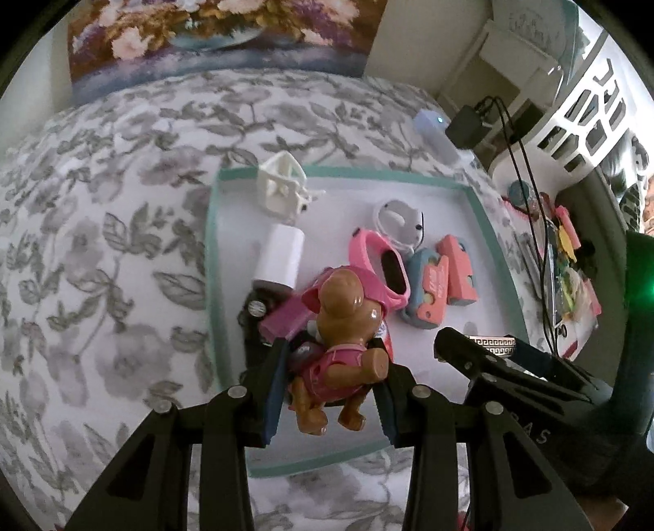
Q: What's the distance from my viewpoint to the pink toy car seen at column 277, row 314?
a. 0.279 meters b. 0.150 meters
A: b
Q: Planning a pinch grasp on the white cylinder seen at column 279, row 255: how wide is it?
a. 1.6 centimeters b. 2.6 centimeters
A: b
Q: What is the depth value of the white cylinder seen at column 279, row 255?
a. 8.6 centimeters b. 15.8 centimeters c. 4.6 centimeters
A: b
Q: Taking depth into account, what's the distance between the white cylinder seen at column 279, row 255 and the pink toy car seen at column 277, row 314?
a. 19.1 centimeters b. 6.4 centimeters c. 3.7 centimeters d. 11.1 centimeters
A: c
